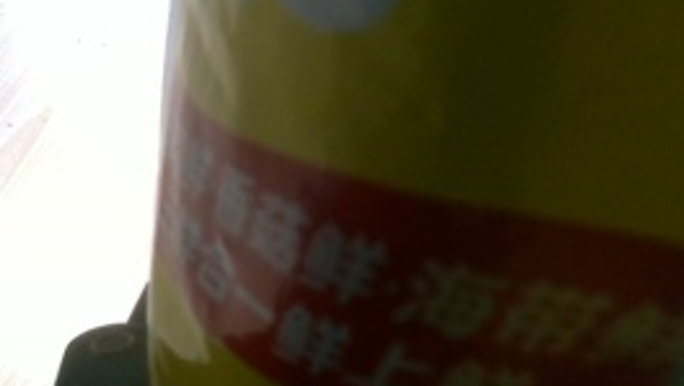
3D dist the spot at pixel (x=125, y=363) to the spot at pixel (x=128, y=3) = 21.4 centimeters
lens-to-spot at pixel (x=128, y=3) distance = 24.7 centimeters
more distant of the spot at pixel (x=63, y=34) / the spot at pixel (x=125, y=363) = the spot at pixel (x=63, y=34)
